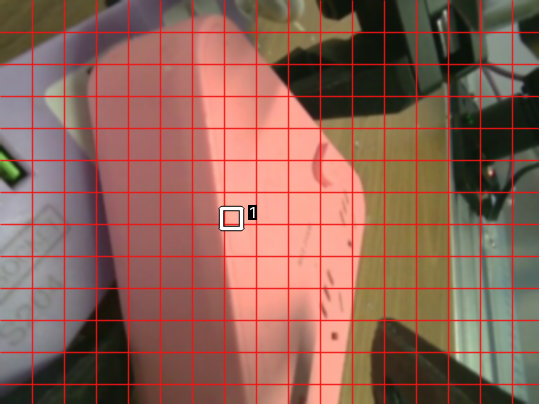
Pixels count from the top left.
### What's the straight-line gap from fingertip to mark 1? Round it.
around 4 centimetres

